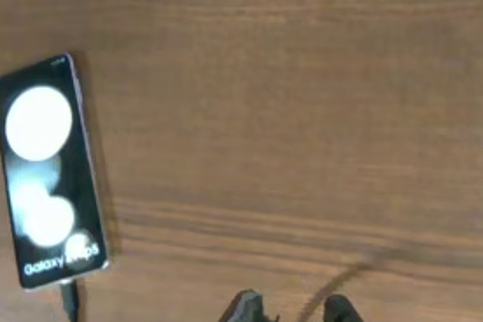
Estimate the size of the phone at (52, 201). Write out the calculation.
Actual size ≈ 16.3 cm
Edges: (31, 65), (65, 278)
Apparent size = √((65 − 31)² + (278 − 65)²) = 216 px
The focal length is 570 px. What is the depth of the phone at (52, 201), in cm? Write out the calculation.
Distance = focal length × actual size ÷ apparent size = 570 × 16.3 ÷ 216 = 43.0 cm
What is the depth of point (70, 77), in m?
0.43
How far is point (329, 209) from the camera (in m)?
0.37
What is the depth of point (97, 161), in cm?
41.5
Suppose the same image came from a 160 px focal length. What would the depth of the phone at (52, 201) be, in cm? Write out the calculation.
Distance = focal length × actual size ÷ apparent size = 160 × 16.3 ÷ 216 = 12.1 cm
